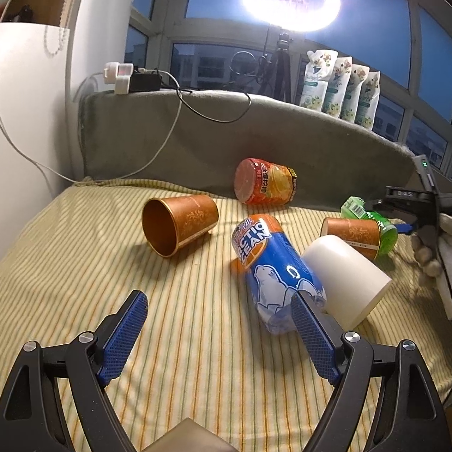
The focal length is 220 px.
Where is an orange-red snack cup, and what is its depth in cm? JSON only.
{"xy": [264, 181], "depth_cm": 34.9}
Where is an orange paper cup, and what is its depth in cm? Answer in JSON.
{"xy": [178, 224], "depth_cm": 23.1}
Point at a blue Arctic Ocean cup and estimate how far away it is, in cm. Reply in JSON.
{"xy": [276, 271], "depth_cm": 18.0}
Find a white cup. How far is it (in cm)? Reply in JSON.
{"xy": [346, 278], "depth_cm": 17.8}
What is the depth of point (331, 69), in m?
0.40
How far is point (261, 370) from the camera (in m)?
0.16
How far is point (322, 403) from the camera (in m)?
0.13
